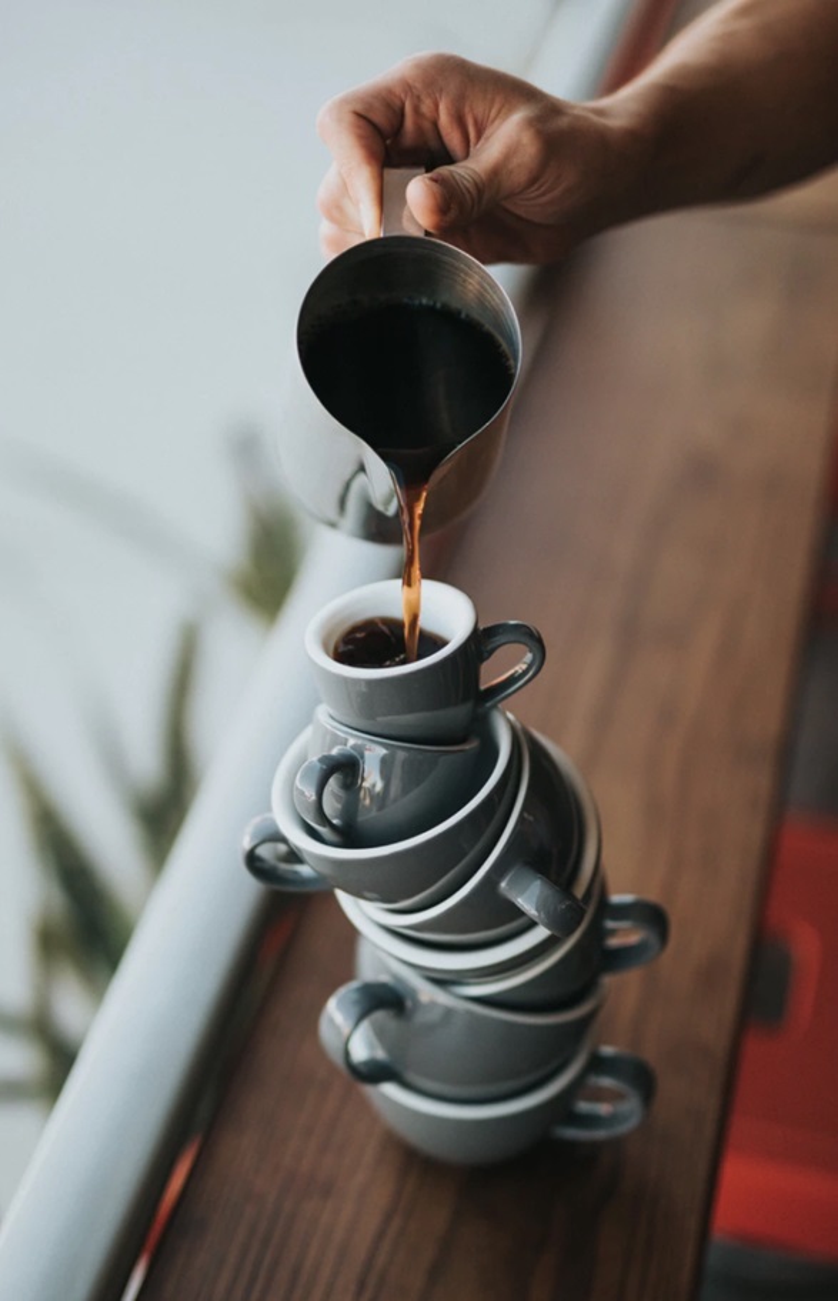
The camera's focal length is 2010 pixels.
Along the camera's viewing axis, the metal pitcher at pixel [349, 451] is 66.9 cm out.
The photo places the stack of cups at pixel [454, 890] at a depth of 66.9 cm.
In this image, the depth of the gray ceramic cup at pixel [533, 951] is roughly 69.0 cm.
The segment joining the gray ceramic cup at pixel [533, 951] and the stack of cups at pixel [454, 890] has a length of 4.2 cm.
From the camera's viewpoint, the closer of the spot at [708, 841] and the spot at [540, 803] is the spot at [540, 803].
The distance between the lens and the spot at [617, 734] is 96.9 cm.
